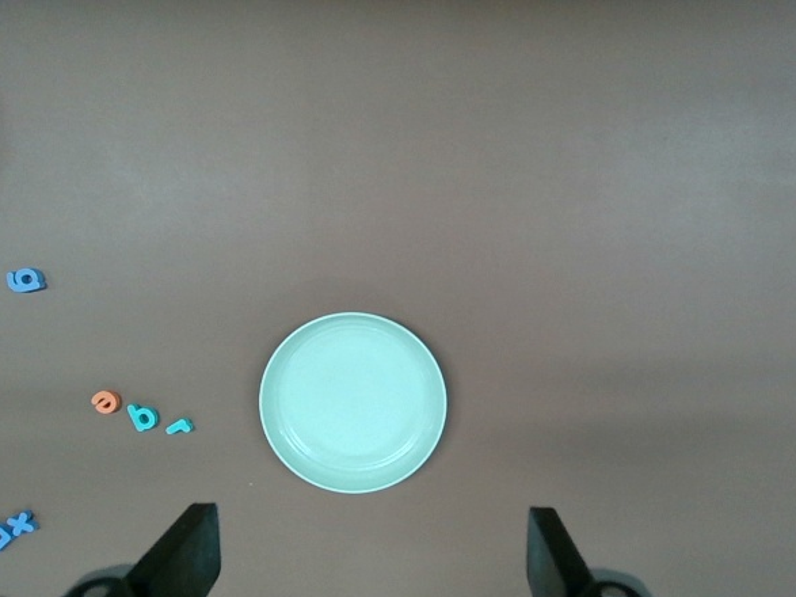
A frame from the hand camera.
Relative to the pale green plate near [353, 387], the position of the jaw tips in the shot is lower.
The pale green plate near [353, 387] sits 16 inches from the gripper's fingertips.
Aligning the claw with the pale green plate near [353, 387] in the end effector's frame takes 2 inches to the left and 2 inches down.
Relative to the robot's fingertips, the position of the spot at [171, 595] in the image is lower.
